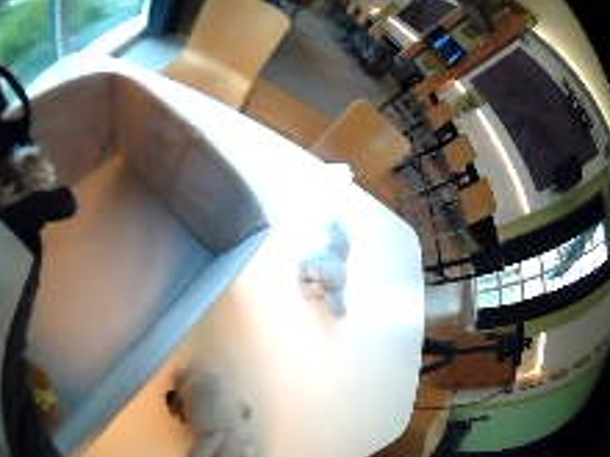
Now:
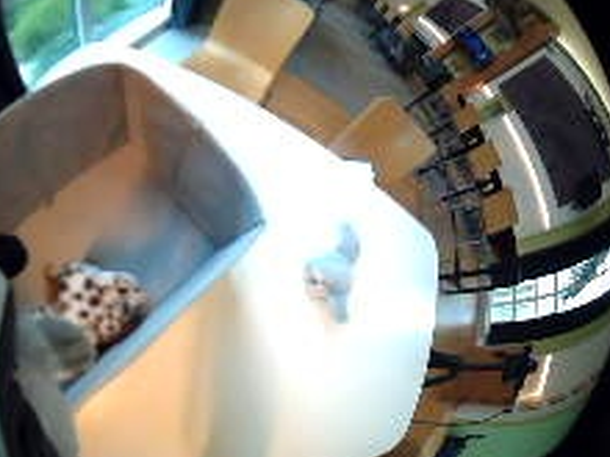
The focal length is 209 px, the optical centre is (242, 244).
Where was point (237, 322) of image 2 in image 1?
[239, 326]
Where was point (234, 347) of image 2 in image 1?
[238, 351]
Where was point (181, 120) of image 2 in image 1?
[179, 128]
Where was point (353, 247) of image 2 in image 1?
[343, 245]
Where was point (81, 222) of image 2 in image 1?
[75, 236]
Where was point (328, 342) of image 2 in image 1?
[327, 338]
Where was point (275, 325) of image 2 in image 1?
[276, 326]
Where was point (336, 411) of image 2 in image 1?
[341, 405]
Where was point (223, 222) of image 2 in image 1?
[222, 228]
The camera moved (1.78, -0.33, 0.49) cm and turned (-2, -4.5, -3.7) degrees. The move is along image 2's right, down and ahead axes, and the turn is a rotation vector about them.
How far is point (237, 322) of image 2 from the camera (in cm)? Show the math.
In image 1: (239, 326)
Lens distortion: small
With the camera's turn undone = (239, 326) rotated by (2, 4.5, 3.7) degrees = (250, 318)
Disparity in x = 250 - 237 = 13 px
Pixels from centre = 250 - 242 = 8 px
Depth = (focal length * move right - pixels from centre * move ahead) / disparity = (209 * 1.78 - 8 * 0.49) / 13 = (372.02 - 3.92) / 13 = 368.1 / 13 = 28.3 cm
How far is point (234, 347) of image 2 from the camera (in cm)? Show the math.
In image 1: (238, 351)
Lens distortion: too large to triangulate
Estimated depth ≈ 27.4 cm
